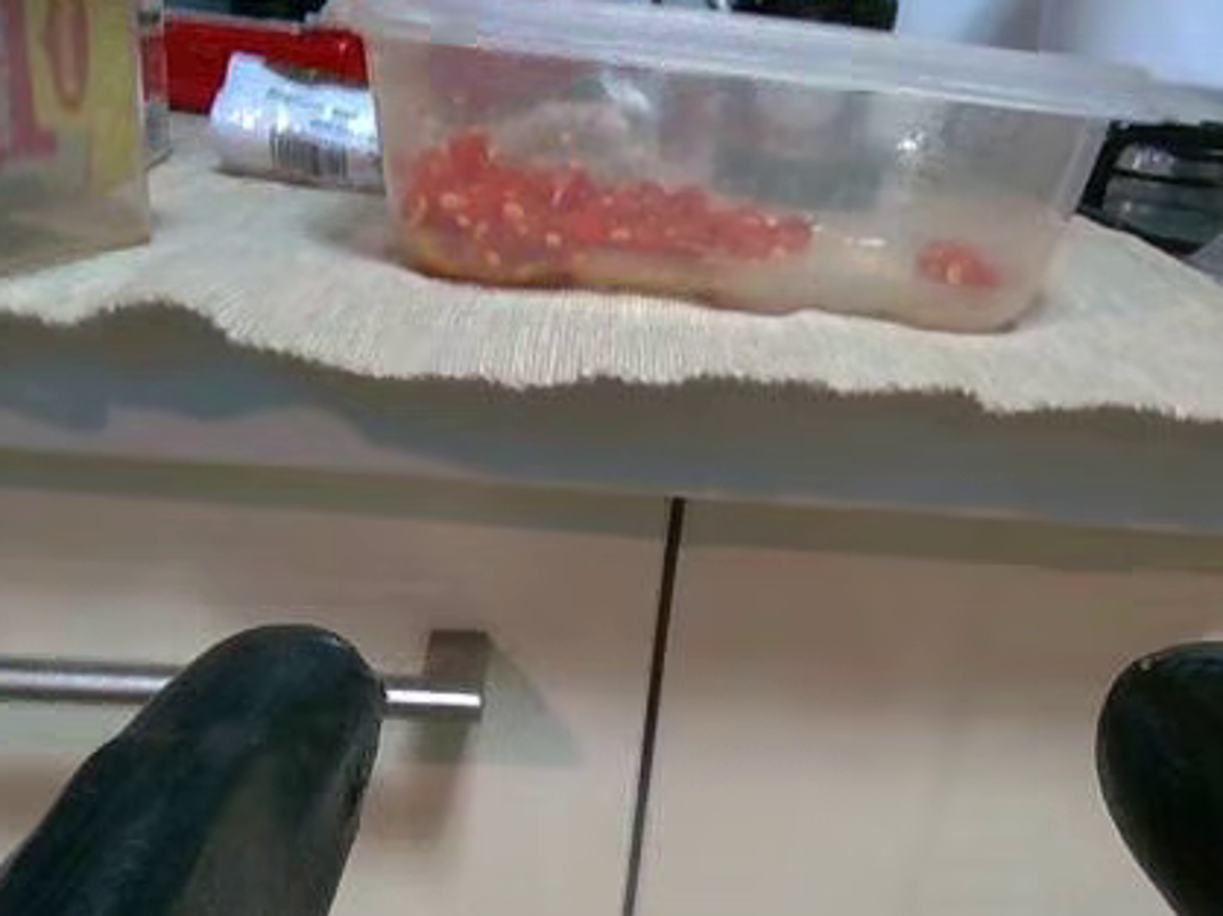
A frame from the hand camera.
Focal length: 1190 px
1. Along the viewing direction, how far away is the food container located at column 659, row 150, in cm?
25.7 cm
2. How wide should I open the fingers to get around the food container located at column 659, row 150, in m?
0.061 m
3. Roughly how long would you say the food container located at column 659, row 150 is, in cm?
15.7 cm
